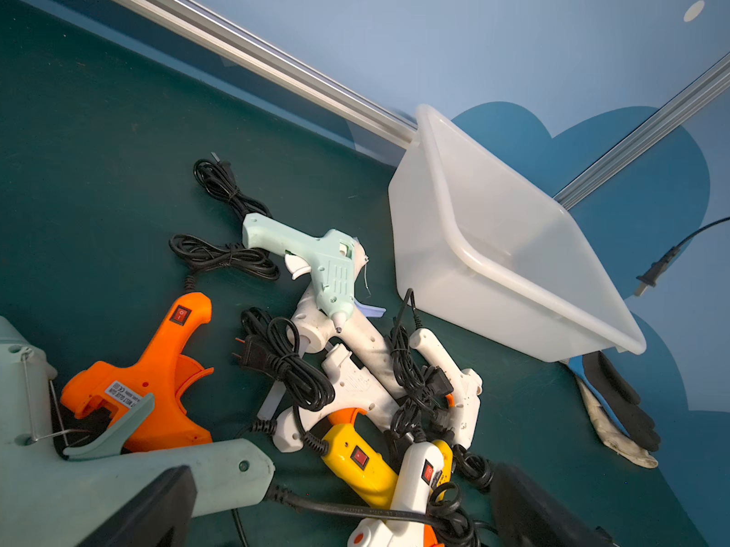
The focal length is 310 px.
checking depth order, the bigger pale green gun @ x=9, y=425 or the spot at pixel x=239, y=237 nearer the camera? bigger pale green gun @ x=9, y=425
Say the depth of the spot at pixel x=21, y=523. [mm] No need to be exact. 118
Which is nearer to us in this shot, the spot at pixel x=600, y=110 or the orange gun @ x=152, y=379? orange gun @ x=152, y=379
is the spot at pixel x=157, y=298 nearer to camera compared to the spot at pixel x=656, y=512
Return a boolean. True
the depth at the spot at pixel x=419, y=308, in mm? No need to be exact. 388
